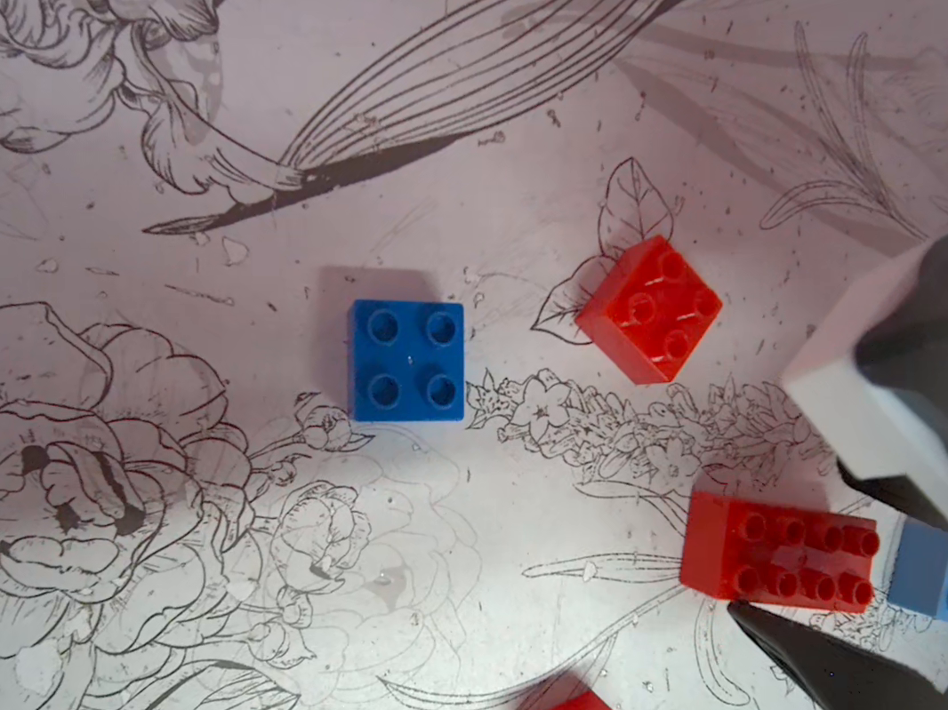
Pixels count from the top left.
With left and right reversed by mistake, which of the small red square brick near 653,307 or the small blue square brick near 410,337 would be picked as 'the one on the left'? the small red square brick
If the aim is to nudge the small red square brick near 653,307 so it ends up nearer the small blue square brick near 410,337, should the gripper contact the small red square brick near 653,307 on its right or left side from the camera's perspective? right
